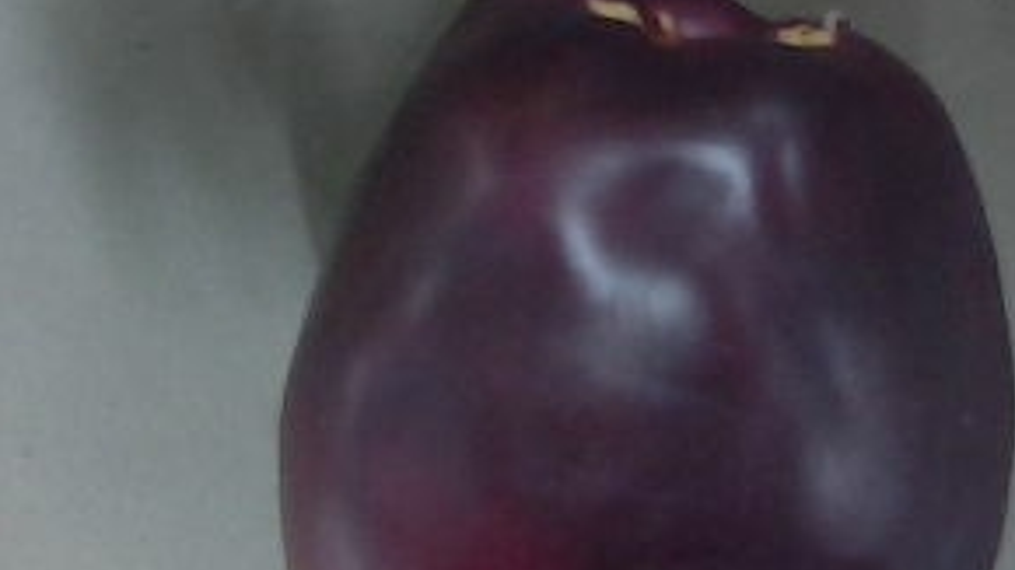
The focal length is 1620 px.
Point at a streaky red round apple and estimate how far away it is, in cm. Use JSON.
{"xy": [649, 421], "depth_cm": 16.2}
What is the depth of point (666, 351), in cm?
16.1
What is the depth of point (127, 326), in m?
0.20
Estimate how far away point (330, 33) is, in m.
0.19
